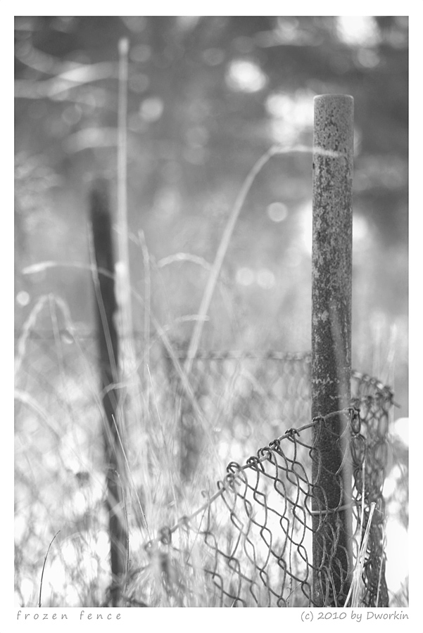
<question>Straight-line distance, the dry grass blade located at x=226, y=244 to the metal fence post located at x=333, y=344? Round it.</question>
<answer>~20 centimetres</answer>
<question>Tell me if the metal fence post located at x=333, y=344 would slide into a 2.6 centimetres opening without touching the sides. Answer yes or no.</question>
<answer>no</answer>
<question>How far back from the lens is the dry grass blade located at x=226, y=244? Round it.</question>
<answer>~112 centimetres</answer>
